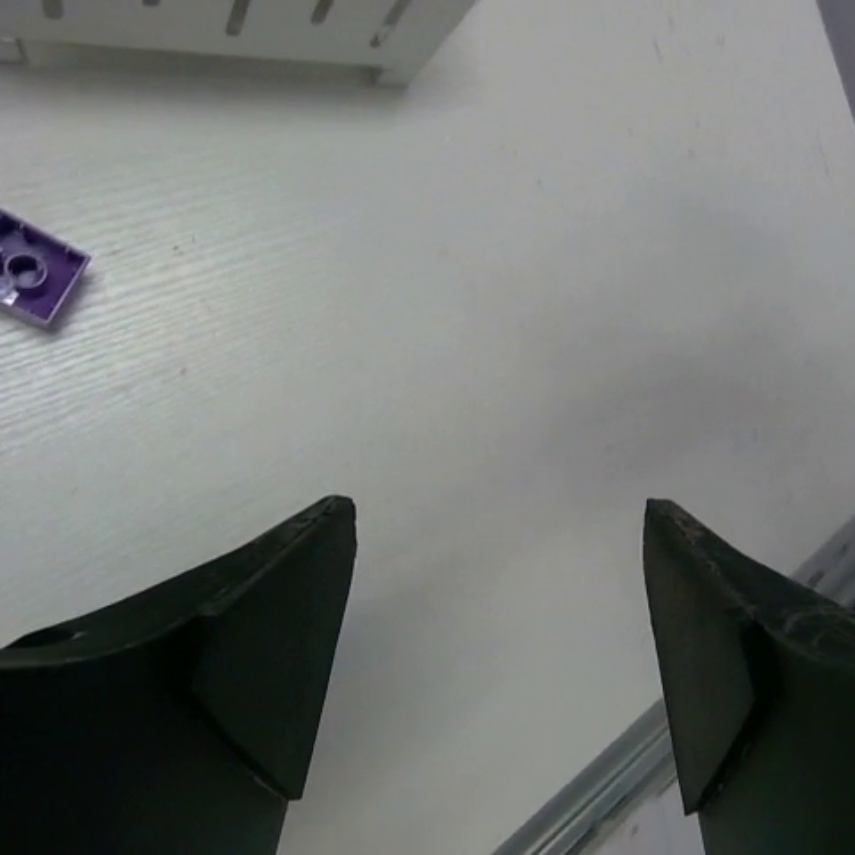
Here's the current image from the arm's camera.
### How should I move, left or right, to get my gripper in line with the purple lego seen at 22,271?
Confirmed: left.

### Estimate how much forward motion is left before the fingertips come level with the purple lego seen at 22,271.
About 130 millimetres.

